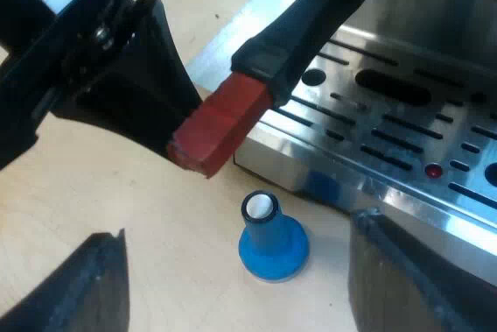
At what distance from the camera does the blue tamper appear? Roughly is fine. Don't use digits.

thirty-five centimetres

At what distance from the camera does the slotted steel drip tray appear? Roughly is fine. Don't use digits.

thirty-eight centimetres

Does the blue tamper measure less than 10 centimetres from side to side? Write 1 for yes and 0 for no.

1

